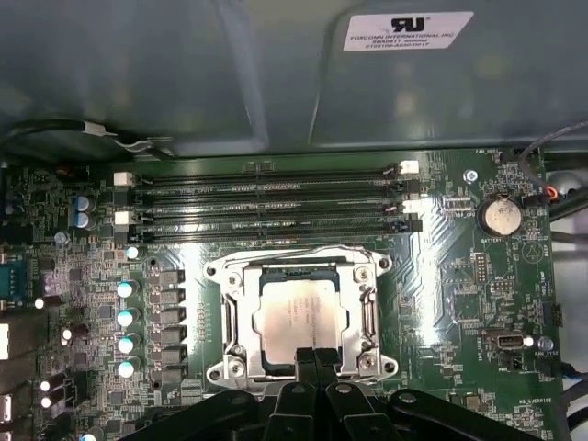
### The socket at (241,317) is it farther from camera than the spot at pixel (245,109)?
yes

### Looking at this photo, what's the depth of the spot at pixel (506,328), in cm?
approx. 20.0 cm

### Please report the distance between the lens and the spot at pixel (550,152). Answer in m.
approx. 0.220 m

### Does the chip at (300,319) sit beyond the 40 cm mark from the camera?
no

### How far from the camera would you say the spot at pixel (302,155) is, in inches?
approx. 8.0 in

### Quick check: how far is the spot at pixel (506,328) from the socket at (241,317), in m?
approx. 0.146 m

